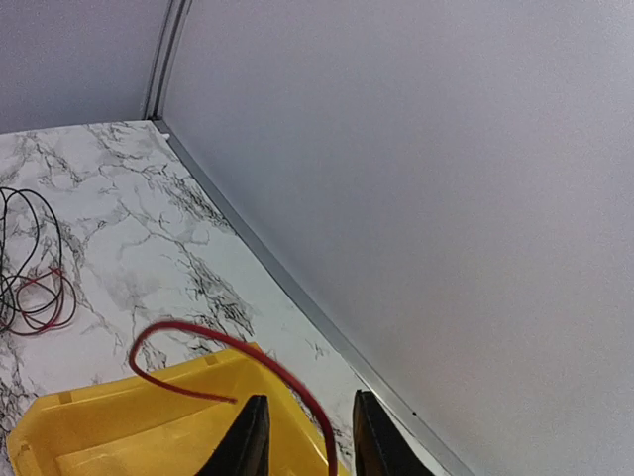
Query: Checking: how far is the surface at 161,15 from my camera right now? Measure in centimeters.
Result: 47.3 centimeters.
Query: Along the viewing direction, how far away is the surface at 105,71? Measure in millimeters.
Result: 475 millimeters.
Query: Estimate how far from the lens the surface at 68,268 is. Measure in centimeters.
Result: 26.9 centimeters.
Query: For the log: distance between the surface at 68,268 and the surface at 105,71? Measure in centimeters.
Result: 39.7 centimeters.
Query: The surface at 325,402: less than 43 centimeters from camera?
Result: Yes.
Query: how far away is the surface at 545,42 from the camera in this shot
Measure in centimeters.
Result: 17.6 centimeters.
